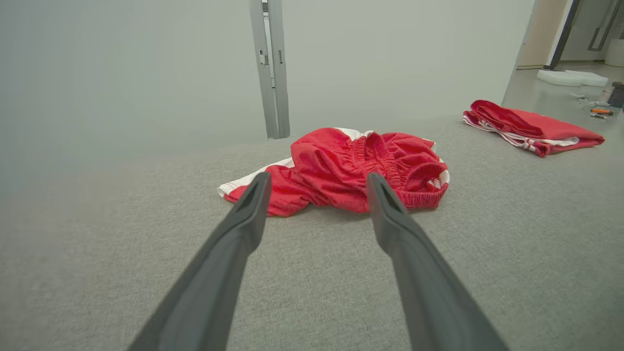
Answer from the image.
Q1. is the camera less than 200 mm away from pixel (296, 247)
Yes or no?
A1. No.

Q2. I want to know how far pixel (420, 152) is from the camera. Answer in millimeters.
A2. 309 mm.

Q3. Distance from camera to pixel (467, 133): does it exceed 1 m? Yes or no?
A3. No.

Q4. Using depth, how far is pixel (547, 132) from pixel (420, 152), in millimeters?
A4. 294 mm.

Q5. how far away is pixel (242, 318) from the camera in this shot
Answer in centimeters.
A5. 18.9 cm.

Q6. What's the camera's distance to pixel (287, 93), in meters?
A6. 0.733 m.

